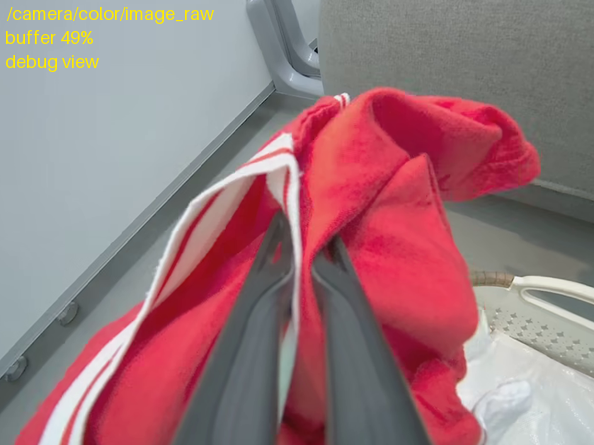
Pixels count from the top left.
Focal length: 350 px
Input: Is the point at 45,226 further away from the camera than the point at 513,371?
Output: yes
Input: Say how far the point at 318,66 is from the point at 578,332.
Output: Close to 58.5 cm.
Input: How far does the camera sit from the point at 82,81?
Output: Estimated at 40.7 cm.
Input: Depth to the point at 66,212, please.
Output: That's 45.2 cm.
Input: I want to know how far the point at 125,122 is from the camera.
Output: It's about 47.1 cm away.
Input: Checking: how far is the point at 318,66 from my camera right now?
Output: I'd estimate 66.6 cm.
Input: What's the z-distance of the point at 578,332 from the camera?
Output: About 28.0 cm from the camera.
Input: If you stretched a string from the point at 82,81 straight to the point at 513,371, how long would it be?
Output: My estimate is 56.4 cm.
